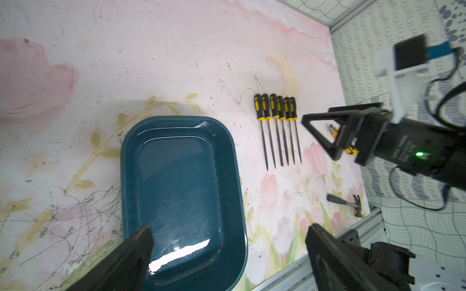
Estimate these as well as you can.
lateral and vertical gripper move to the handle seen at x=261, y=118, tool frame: Right: 78 mm, down: 47 mm.
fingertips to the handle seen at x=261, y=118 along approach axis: 322 mm.
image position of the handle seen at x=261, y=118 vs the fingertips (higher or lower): Higher.
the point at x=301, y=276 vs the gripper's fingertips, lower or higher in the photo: Lower.
